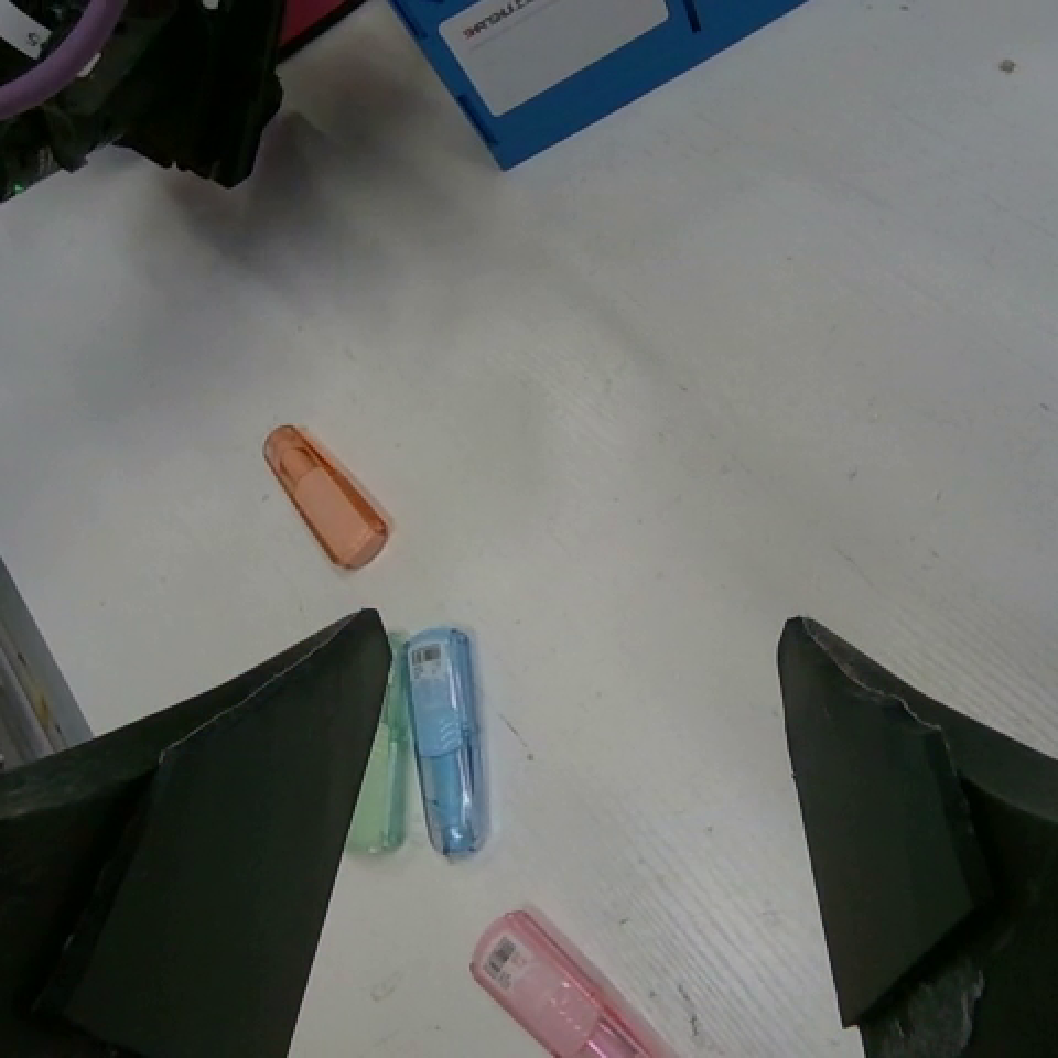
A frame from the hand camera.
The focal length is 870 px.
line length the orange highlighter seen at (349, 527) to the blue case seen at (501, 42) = 210 mm
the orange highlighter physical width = 27 mm
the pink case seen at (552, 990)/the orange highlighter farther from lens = the orange highlighter
